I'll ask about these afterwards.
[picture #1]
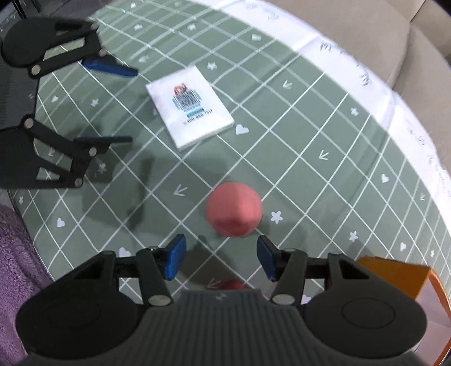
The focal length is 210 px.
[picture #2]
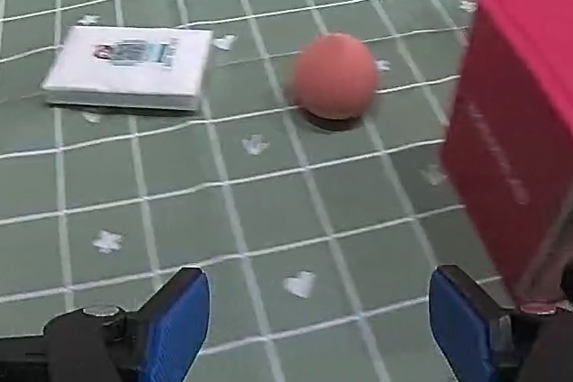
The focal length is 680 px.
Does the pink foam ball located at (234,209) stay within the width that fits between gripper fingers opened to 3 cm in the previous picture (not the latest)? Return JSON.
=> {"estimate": false}
